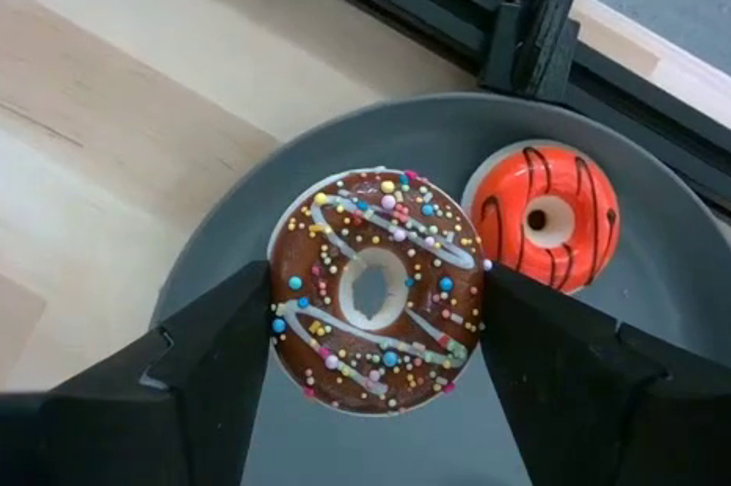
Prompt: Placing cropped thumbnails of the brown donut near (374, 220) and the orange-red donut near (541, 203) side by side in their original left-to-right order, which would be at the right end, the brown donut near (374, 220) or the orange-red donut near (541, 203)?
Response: The orange-red donut.

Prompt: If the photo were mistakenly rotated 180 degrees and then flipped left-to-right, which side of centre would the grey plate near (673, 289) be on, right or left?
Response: Right.

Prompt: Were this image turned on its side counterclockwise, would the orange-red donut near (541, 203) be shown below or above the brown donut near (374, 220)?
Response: Above.

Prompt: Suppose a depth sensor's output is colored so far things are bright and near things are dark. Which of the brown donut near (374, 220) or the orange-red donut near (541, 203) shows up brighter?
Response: The orange-red donut.

